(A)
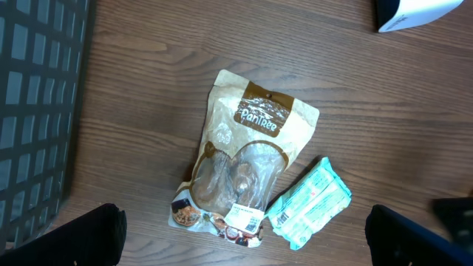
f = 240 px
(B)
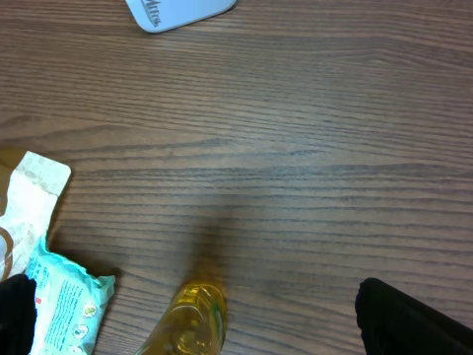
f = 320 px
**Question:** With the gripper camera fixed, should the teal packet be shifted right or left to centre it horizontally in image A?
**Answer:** left

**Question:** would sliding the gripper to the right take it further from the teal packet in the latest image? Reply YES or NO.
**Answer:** YES

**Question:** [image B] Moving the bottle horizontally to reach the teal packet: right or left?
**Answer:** left

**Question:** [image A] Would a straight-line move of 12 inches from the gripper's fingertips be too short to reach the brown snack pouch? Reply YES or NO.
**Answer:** NO

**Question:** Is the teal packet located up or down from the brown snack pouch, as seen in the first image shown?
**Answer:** down

